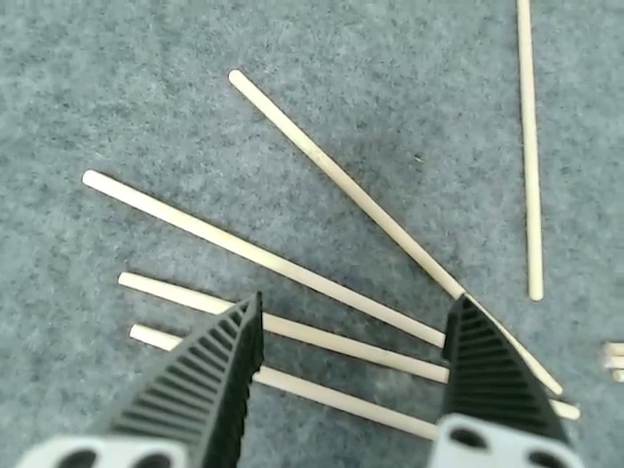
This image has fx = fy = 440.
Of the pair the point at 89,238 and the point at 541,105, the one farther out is the point at 541,105.
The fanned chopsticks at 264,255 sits 6.1 inches from the camera.
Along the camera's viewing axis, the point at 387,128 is 6.8 inches out.
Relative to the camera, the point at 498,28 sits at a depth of 7.5 inches.
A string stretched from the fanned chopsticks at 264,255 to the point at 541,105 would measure 5.3 inches.
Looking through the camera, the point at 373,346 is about 6.2 inches away.
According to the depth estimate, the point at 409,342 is 6.3 inches from the camera.
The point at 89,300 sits 5.7 inches from the camera.
